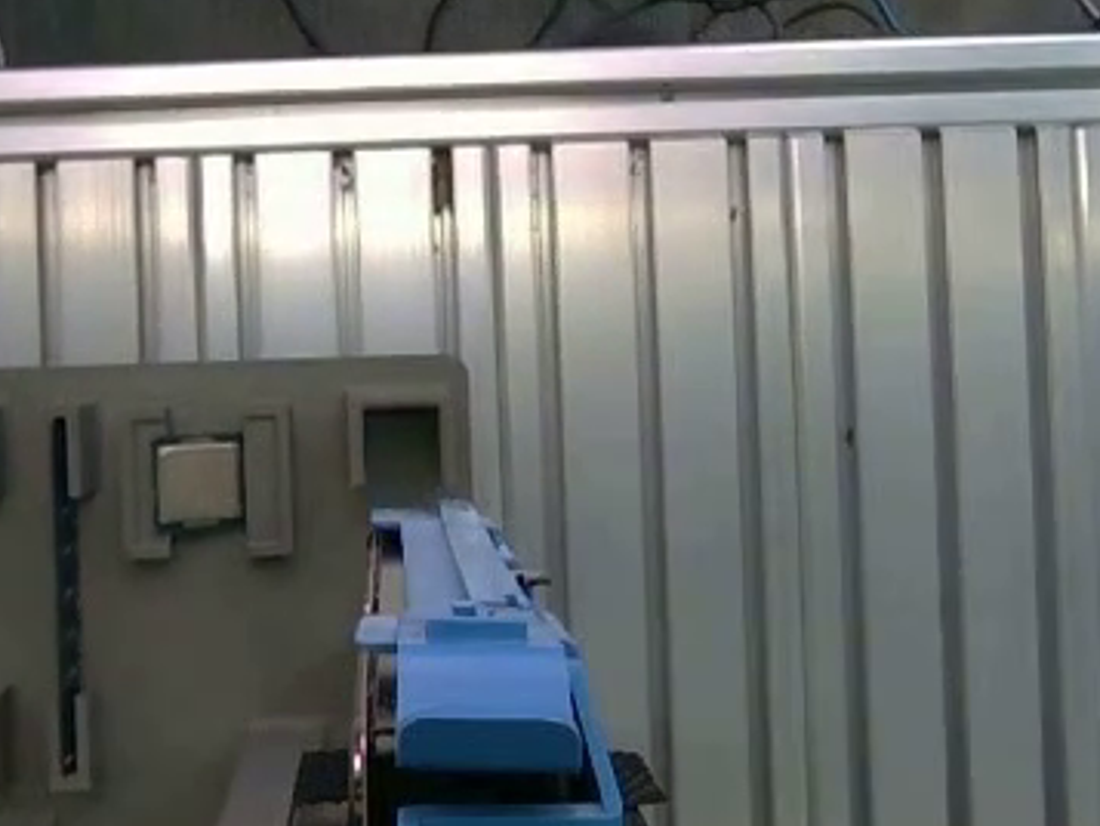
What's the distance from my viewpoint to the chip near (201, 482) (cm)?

47.5 cm

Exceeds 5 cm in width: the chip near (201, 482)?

no

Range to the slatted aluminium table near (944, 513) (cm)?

49.6 cm

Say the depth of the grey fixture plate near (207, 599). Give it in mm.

481 mm

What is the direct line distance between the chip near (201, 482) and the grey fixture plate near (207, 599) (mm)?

47 mm

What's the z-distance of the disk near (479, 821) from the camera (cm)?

11.8 cm

